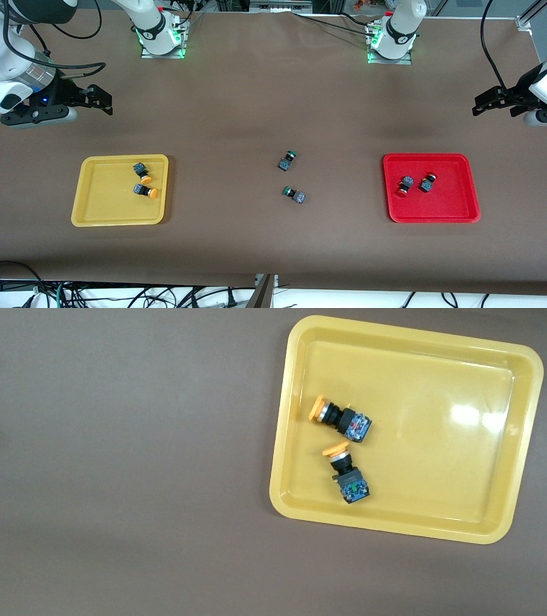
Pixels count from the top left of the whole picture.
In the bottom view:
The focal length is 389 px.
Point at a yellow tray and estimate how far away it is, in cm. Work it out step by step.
Location: (455, 458)
Opposite edges: (279, 413), (526, 448)
Span in pixels = √((526 - 279)² + (448 - 413)²) = 249 px
Real span ≈ 33.4 cm
Depth = focal length × real span / span in pixels = 389 × 33.4 / 249 = 52.2 cm
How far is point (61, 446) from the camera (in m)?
0.55
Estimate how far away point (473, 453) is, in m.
0.54
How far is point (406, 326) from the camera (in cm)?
51.6
